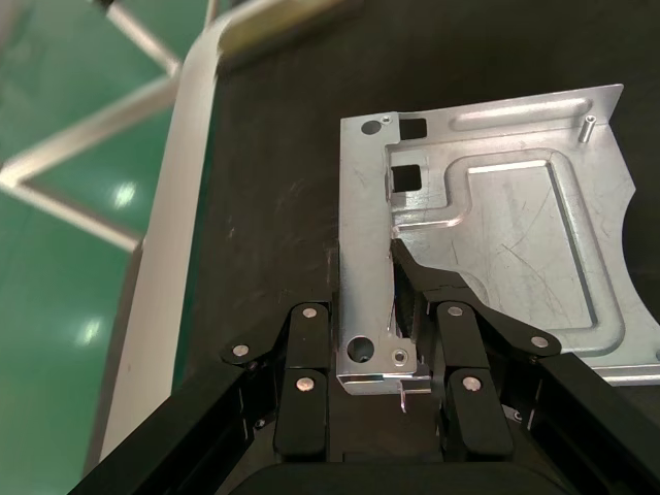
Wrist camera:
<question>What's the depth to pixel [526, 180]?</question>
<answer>19 centimetres</answer>
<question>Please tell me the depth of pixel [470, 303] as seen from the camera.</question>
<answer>12 centimetres</answer>
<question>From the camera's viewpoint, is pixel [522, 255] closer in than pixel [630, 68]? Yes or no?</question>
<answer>Yes</answer>
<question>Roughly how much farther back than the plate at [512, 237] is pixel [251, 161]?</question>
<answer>12 centimetres</answer>
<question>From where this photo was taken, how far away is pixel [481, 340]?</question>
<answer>11 centimetres</answer>
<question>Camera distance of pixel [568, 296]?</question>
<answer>16 centimetres</answer>
